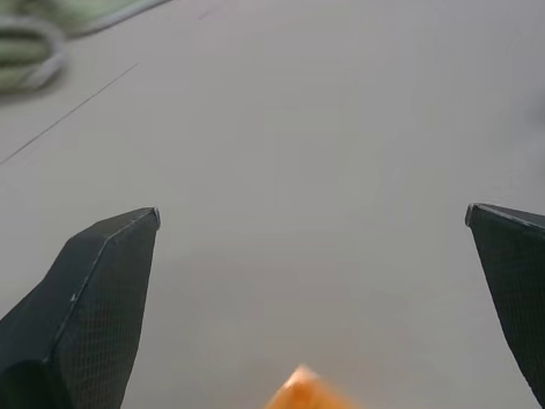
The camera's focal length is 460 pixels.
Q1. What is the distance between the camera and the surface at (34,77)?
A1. Roughly 33.5cm.

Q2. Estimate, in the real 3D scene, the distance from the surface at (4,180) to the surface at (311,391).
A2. Roughly 22.6cm.

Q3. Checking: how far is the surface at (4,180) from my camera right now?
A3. Roughly 26.4cm.

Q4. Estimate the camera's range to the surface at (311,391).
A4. Roughly 13.0cm.

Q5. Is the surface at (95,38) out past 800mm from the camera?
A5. No.

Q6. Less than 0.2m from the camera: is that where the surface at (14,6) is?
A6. No.

